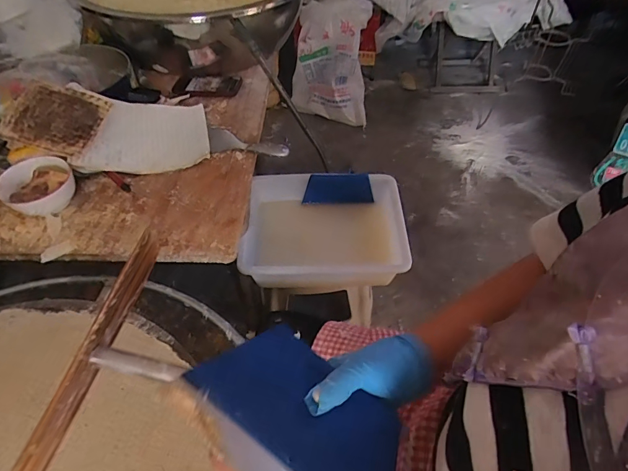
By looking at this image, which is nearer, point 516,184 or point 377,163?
point 516,184

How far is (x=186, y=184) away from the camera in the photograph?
2.538 ft

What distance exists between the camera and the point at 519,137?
1.549m

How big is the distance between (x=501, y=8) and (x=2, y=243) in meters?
1.527

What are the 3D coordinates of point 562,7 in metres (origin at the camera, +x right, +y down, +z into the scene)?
(0.849, -0.777, 1.321)

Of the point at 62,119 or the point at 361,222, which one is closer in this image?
the point at 62,119

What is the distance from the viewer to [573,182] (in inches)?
53.52

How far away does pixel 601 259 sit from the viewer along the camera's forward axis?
0.241 meters

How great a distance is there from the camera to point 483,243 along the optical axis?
130.2cm

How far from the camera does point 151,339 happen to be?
1.788ft

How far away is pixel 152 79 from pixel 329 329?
82.8 cm

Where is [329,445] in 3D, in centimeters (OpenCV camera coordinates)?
(1.2, 16.4, 30.8)

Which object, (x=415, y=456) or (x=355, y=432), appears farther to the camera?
(x=415, y=456)

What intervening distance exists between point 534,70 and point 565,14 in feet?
0.634

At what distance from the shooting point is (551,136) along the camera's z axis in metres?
1.483

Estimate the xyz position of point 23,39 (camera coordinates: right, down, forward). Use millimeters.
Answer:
(-732, -495, 1026)

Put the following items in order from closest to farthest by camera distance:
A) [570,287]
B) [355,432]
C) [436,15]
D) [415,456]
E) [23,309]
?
[570,287] < [355,432] < [415,456] < [23,309] < [436,15]

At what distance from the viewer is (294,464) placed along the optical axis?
28.7 cm

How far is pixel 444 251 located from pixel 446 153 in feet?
1.618

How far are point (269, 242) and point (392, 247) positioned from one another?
0.325 meters

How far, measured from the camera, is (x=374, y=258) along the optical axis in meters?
1.058

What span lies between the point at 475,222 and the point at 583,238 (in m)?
1.168

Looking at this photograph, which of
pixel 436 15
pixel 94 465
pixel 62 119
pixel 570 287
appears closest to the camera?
pixel 570 287
